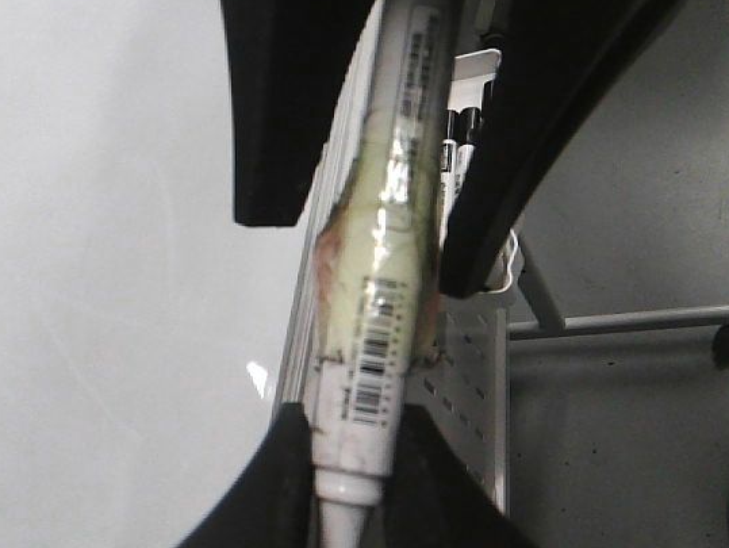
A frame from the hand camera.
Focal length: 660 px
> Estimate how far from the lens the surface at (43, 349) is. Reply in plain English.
Roughly 9.7 in.
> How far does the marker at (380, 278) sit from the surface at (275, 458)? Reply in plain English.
About 1.2 in.
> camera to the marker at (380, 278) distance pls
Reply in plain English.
Depth: 4.1 in.
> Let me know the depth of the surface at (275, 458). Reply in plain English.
3.6 in, roughly.
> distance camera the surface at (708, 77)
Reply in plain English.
Close to 52.4 in.
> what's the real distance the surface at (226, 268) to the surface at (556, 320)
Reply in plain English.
Looks like 33.6 in.
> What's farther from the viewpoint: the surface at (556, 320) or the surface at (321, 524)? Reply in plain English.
It's the surface at (556, 320).
